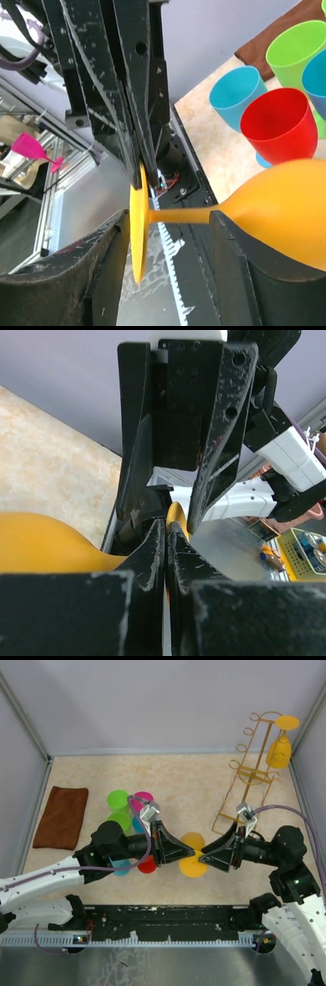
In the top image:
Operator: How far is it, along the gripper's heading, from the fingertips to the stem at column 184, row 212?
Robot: 1.3 cm
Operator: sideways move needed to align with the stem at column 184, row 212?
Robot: right: 0.8 cm
